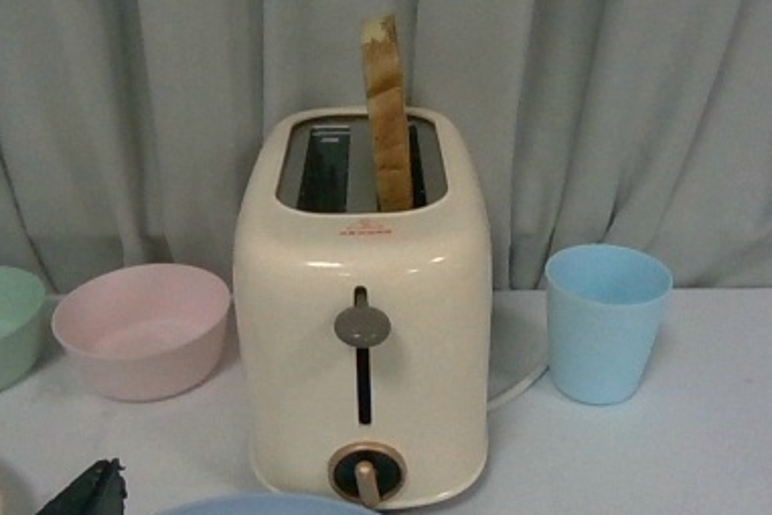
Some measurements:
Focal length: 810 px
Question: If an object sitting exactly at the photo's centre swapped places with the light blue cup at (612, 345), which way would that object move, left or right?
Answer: Right

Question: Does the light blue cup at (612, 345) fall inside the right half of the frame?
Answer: Yes

